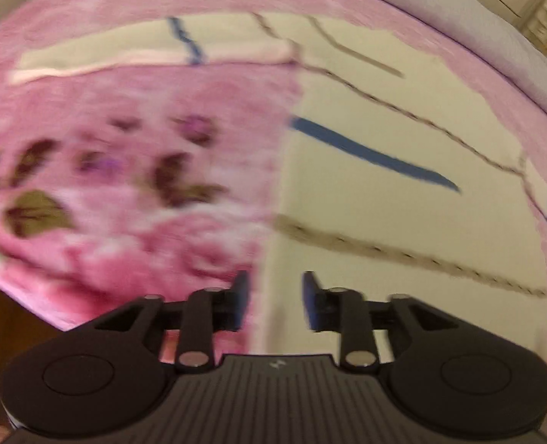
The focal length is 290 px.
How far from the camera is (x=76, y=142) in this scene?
0.701 feet

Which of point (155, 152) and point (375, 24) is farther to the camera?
point (375, 24)

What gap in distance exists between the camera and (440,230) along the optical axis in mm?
267

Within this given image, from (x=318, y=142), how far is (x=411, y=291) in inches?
6.66

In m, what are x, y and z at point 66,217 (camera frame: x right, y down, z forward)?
(-0.167, -0.001, 0.186)

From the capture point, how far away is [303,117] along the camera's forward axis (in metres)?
0.283

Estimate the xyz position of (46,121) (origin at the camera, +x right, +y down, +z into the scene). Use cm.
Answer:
(-23.7, -10.0, 21.1)

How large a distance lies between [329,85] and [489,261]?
11.72 inches

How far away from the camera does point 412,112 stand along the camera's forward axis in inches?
13.92

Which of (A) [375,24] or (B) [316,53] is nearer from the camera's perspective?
(B) [316,53]

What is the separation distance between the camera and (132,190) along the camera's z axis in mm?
212

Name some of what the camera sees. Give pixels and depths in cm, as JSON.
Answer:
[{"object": "cream garment", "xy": [379, 202], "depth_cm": 26.1}, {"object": "pink floral blanket", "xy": [130, 179], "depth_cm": 21.5}]

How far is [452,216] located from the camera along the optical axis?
28.1 cm

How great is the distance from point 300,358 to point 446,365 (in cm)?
3.7

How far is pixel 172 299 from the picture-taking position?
0.190 m

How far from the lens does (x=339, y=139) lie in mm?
282

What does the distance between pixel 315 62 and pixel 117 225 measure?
333 millimetres

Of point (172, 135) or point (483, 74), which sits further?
point (483, 74)
